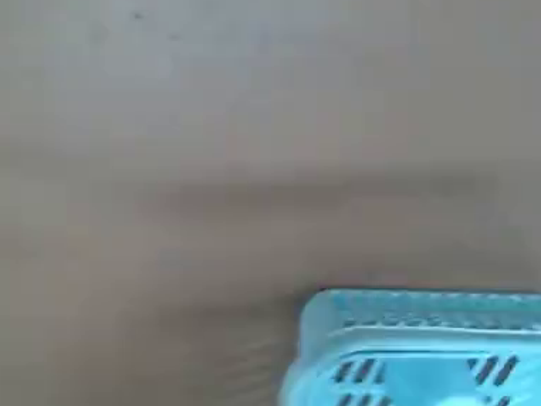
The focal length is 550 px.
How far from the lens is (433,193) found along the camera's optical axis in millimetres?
462

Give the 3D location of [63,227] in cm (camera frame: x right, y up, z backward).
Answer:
(-17.4, -2.1, -45.4)

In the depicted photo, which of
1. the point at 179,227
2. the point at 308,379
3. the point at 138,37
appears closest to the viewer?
the point at 308,379

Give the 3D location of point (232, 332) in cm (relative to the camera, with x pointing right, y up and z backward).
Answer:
(-3.4, -11.5, -47.8)

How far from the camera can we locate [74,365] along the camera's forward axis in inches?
18.80

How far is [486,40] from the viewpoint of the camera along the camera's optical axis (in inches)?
17.37

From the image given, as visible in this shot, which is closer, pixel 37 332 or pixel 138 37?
pixel 138 37

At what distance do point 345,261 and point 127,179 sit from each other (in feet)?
0.641

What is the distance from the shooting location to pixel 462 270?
47.6 centimetres

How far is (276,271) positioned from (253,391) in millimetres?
116

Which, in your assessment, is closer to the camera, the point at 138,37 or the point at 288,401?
the point at 288,401

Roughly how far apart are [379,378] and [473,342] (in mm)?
184

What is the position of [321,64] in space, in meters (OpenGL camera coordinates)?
(0.039, 0.106, -0.439)

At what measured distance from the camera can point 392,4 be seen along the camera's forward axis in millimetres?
433

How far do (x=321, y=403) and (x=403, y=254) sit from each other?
0.511 ft

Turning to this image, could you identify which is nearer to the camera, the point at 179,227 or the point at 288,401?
the point at 288,401

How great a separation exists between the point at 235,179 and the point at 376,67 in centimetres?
14.2

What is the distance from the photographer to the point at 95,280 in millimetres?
463

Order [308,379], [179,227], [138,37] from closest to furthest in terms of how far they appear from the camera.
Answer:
1. [308,379]
2. [138,37]
3. [179,227]

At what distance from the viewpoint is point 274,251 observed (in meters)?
0.465

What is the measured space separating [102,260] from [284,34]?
236 mm

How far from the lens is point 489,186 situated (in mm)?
463

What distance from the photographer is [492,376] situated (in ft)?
1.613
